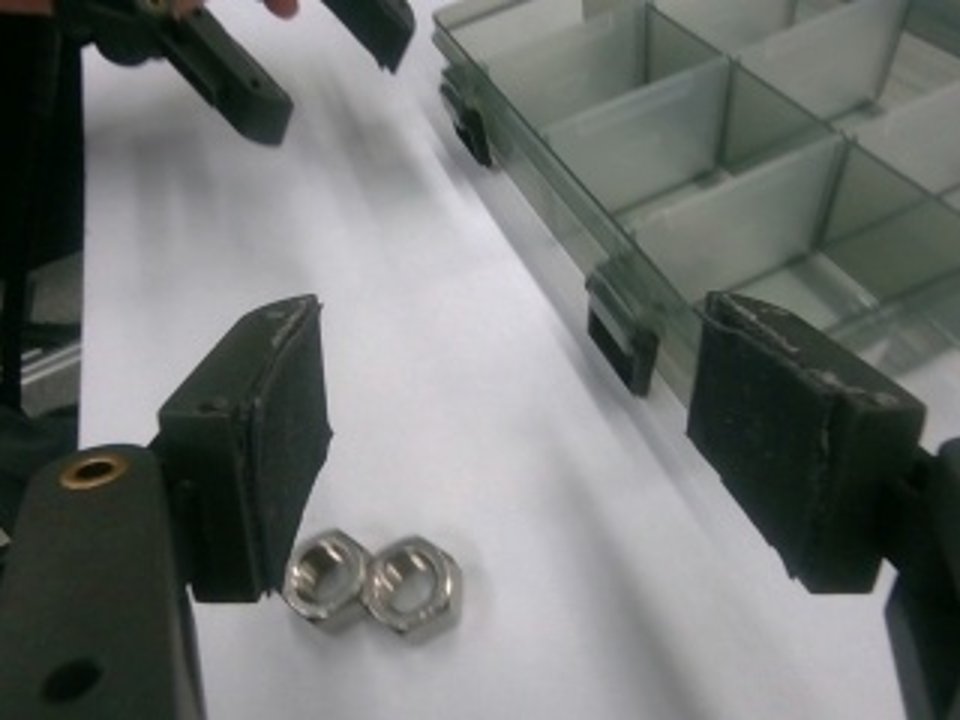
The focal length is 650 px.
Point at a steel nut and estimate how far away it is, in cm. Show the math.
Pixel: (415, 589)
Edge pixels: (380, 555), (450, 625)
Span in the image = √((450 - 380)² + (625 - 555)²) = 99 px
True span ≈ 2.3 cm
Distance from the camera = focal length × true span / span in the image = 650 × 2.3 / 99 = 15.1 cm
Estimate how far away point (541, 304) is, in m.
0.207
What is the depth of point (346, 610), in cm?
15.2
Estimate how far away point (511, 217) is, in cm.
23.5
